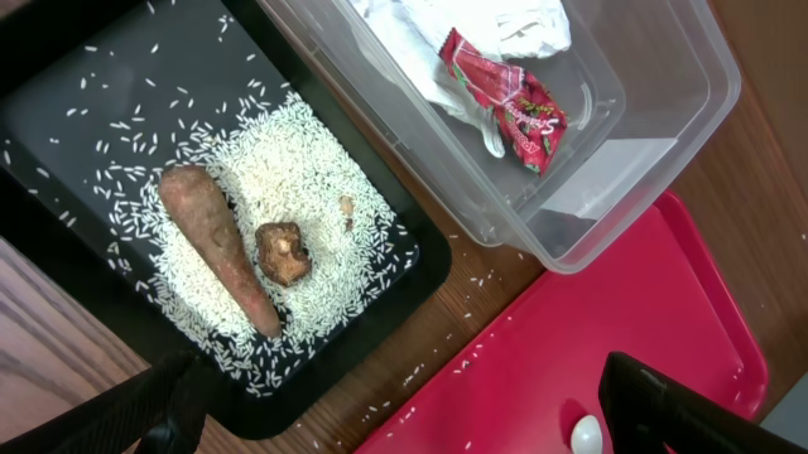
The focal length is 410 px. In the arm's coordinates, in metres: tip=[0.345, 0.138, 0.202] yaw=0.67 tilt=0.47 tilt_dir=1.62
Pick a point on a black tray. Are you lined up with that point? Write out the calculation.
Black tray: pixel (48, 29)
Going straight down, the gripper lands at: (320, 252)
Offset right in the image: about -0.148 m
Offset up in the image: about 0.131 m
Image right, in the arm's axes = (cos(yaw), sin(yaw)) = (cos(0.67), sin(0.67)) = (0.784, 0.621)
Image up, in the arm's axes = (-sin(yaw), cos(yaw)) = (-0.621, 0.784)
Move = offset right * image right + offset up * image up = -0.148 * (0.784, 0.621) + 0.131 * (-0.621, 0.784) = (-0.197, 0.011) m
New position = tip + move = (0.345, 0.138) + (-0.197, 0.011) = (0.148, 0.149) m
Distance to move = sqrt((-0.197)^2 + 0.011^2) = 0.197 m
Lined up (within 0.02 m)? 0.197 >= 0.02, so no
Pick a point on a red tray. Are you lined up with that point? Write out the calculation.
Red tray: pixel (647, 304)
Going straight down, the gripper lands at: (320, 252)
Offset right in the image: about 0.308 m
Offset up in the image: about -0.062 m
Image right, in the arm's axes = (cos(yaw), sin(yaw)) = (cos(0.67), sin(0.67)) = (0.784, 0.621)
Image up, in the arm's axes = (-sin(yaw), cos(yaw)) = (-0.621, 0.784)
Move = offset right * image right + offset up * image up = 0.308 * (0.784, 0.621) + (-0.062) * (-0.621, 0.784) = (0.280, 0.143) m
New position = tip + move = (0.345, 0.138) + (0.280, 0.143) = (0.625, 0.281) m
Distance to move = sqrt(0.280^2 + 0.143^2) = 0.314 m
Lined up (within 0.02 m)? 0.314 >= 0.02, so no
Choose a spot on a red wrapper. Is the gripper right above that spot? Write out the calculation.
Red wrapper: pixel (503, 87)
Going straight down, the gripper lands at: (320, 252)
Offset right in the image: about 0.128 m
Offset up in the image: about 0.121 m
Image right, in the arm's axes = (cos(yaw), sin(yaw)) = (cos(0.67), sin(0.67)) = (0.784, 0.621)
Image up, in the arm's axes = (-sin(yaw), cos(yaw)) = (-0.621, 0.784)
Move = offset right * image right + offset up * image up = 0.128 * (0.784, 0.621) + 0.121 * (-0.621, 0.784) = (0.025, 0.174) m
New position = tip + move = (0.345, 0.138) + (0.025, 0.174) = (0.370, 0.312) m
Distance to move = sqrt(0.025^2 + 0.174^2) = 0.176 m
Lined up (within 0.02 m)? 0.176 >= 0.02, so no
